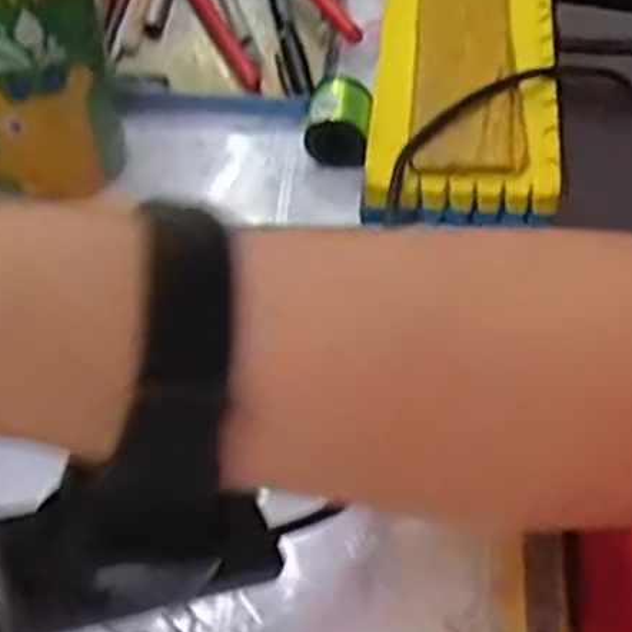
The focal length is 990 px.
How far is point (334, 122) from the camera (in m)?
0.41
